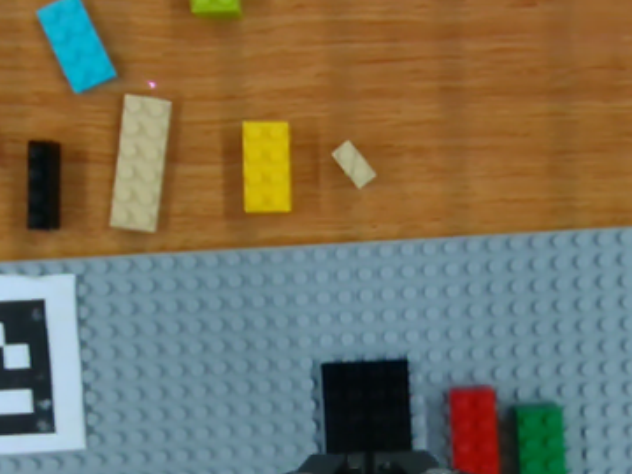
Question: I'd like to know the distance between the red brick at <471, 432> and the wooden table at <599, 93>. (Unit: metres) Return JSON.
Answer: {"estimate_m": 0.131}

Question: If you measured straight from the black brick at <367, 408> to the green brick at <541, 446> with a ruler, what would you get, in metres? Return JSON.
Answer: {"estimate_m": 0.063}

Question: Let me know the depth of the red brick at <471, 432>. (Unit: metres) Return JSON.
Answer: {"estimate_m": 0.278}

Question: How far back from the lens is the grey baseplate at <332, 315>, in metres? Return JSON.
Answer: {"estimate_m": 0.292}

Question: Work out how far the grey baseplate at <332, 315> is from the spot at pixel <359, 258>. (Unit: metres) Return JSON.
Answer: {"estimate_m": 0.023}

